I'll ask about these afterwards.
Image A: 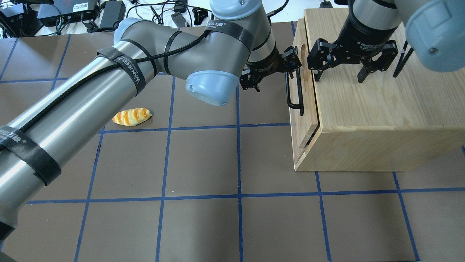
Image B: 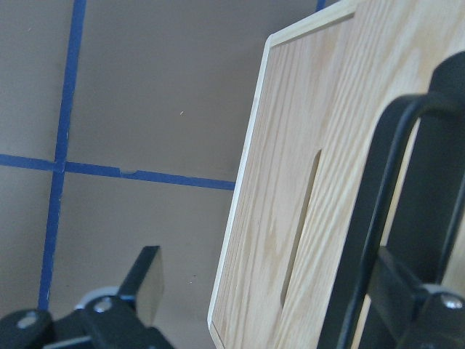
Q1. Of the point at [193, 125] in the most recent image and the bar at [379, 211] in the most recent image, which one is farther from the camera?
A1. That would be the point at [193, 125] in the most recent image.

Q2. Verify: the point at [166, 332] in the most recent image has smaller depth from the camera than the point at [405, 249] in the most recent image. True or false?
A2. false

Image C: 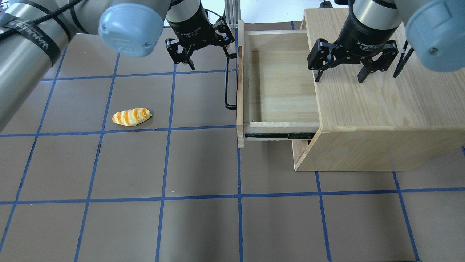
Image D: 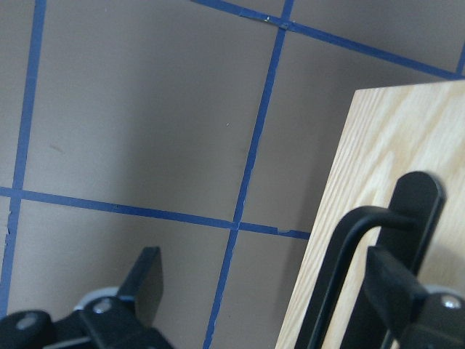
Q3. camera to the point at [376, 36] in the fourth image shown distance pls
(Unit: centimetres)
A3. Looks like 39.7 centimetres.

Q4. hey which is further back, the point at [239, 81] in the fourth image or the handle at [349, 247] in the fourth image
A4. That's the point at [239, 81] in the fourth image.

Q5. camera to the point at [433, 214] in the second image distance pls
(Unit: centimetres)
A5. About 13.6 centimetres from the camera.

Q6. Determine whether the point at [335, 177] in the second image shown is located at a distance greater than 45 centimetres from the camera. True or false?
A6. false

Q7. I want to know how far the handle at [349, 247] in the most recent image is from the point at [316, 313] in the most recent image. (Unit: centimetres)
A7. Around 3.9 centimetres, point to point.

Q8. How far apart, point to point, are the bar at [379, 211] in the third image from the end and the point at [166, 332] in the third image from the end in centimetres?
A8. It's about 33.5 centimetres.

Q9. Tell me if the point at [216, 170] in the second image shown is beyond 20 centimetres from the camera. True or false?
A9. true

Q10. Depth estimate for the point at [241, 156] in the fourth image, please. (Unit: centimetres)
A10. About 39.4 centimetres from the camera.

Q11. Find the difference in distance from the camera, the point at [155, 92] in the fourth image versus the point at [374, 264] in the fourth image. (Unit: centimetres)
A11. It's 22.6 centimetres deeper.

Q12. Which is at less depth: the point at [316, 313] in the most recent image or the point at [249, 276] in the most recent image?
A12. The point at [316, 313] in the most recent image is closer to the camera.

